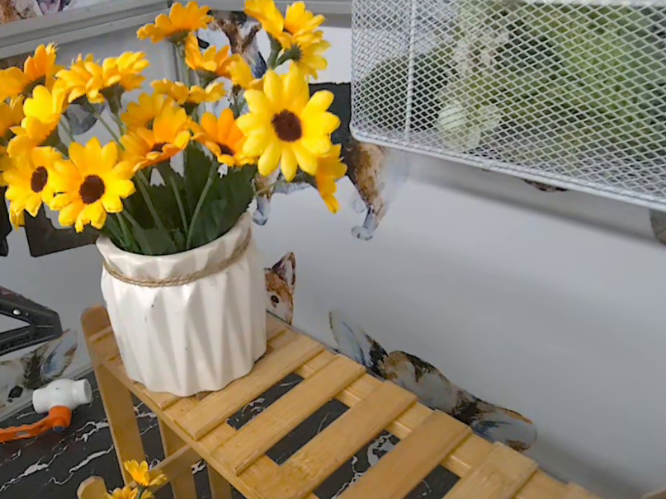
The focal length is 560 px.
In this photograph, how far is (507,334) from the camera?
62.6cm

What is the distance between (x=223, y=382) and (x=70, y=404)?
449mm

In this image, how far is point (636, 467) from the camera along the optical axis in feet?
1.90

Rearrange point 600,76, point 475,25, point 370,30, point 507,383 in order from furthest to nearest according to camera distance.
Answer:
point 507,383, point 370,30, point 475,25, point 600,76

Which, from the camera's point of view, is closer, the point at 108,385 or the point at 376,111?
the point at 108,385

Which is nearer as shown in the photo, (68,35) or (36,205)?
(36,205)

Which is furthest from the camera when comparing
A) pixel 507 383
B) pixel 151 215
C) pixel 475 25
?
pixel 507 383

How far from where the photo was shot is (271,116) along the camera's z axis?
223 mm

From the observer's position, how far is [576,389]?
59.6 cm

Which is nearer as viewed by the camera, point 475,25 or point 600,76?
point 600,76

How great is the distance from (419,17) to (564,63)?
0.10 metres

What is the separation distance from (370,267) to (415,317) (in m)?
0.08

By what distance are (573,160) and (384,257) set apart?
31.0cm

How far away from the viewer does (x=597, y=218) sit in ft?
1.78

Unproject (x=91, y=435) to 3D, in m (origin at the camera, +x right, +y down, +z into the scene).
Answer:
(-0.301, 0.215, 0.624)

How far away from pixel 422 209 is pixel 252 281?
1.255 ft

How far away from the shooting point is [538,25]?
0.39 metres

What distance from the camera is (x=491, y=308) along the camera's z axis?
24.81 inches

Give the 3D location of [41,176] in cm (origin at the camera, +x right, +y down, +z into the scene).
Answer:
(-12.8, -3.1, 22.8)

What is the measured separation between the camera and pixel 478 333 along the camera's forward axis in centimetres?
65.0

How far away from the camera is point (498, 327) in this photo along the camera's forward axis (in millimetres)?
631

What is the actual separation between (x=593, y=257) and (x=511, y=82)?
0.21 metres

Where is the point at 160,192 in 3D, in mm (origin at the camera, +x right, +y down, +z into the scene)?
(-83, -25, 257)
